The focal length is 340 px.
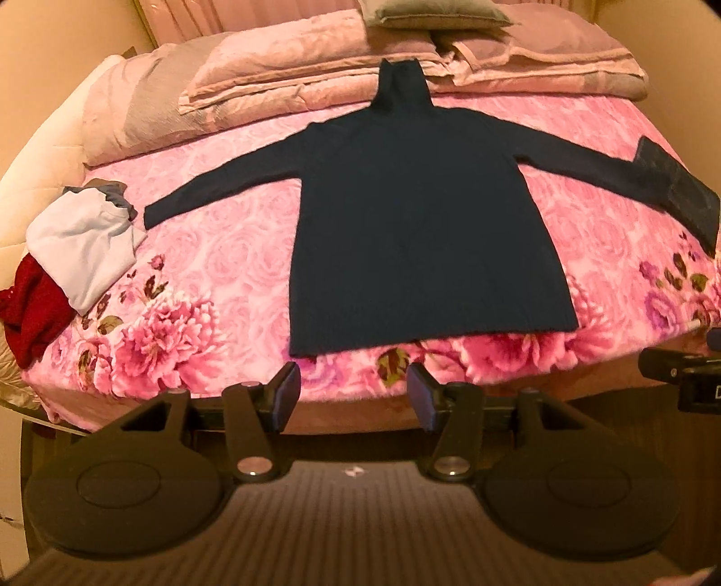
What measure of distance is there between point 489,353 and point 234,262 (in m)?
0.46

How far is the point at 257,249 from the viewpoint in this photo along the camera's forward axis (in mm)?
596

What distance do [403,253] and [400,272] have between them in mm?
38

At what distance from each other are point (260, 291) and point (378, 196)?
27.3cm

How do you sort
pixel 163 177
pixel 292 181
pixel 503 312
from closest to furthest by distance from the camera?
pixel 503 312
pixel 292 181
pixel 163 177

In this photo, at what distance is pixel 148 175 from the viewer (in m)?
0.80

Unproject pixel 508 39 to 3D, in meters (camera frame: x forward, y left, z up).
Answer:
(0.653, -0.415, 0.677)

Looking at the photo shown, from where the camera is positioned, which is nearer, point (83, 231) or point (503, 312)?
point (503, 312)

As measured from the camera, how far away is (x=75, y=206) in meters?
0.64

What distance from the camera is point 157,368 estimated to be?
1.640ft

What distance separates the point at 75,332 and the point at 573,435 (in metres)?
0.85

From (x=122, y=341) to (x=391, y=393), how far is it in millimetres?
512

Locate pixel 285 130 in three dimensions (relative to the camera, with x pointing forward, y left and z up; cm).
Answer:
(78.0, 17.7, 40.5)

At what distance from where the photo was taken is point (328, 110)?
31.42 inches

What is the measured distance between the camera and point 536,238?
1.680 ft

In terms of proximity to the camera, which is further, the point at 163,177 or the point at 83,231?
the point at 163,177

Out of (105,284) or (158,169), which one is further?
(158,169)

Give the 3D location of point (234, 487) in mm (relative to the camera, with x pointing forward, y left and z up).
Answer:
(55, 24, -39)

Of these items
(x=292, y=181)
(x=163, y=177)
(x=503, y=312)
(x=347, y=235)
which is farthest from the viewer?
(x=163, y=177)

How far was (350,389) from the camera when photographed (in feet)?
1.48

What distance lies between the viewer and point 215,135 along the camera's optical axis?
0.82 meters

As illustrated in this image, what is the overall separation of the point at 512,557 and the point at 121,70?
1.41 meters

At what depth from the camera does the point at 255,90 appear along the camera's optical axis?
76.0 centimetres
